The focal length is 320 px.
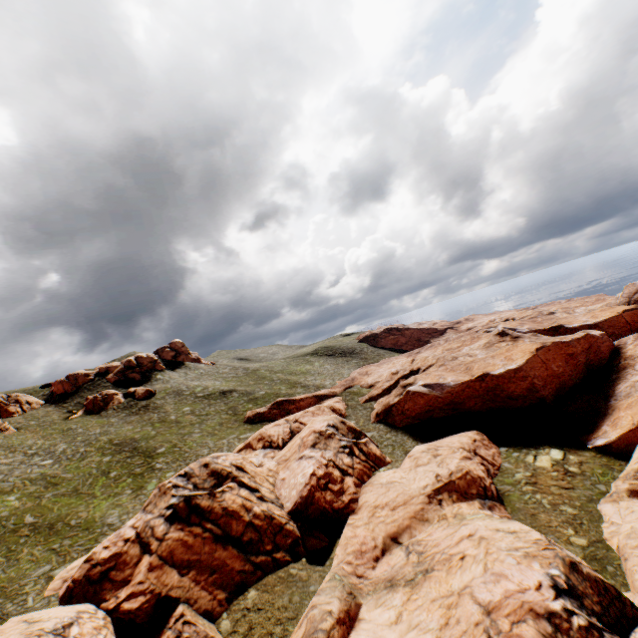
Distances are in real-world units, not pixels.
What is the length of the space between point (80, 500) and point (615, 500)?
5347 cm

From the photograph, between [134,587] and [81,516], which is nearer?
[134,587]

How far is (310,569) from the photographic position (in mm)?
25562

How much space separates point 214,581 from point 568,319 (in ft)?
271

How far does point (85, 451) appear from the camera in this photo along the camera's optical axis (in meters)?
47.1

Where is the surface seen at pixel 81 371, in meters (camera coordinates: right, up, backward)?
(-53.62, -11.80, -71.94)

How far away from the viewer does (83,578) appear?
22.4 metres

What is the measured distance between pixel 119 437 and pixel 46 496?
47.7 ft

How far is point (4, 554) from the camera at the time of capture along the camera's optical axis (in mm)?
28547

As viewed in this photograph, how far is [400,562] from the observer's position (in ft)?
77.7

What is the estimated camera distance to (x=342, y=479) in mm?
32750

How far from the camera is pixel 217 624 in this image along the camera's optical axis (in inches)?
864

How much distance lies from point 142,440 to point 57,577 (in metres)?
23.9

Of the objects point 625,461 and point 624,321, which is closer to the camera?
point 625,461

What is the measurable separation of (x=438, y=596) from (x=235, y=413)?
4495 cm

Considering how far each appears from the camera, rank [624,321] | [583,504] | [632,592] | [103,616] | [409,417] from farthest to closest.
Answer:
[624,321] → [409,417] → [583,504] → [103,616] → [632,592]

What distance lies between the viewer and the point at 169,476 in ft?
131

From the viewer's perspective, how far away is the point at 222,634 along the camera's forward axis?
21.3 m

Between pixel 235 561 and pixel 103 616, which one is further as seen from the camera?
pixel 235 561

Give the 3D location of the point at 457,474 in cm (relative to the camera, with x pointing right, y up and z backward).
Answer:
(1319, -1481, -3047)

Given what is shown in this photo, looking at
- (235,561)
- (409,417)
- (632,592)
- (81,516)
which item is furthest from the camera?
(409,417)

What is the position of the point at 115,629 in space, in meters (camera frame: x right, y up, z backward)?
(-13.24, -20.17, -20.72)

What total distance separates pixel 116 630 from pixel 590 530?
3610 cm
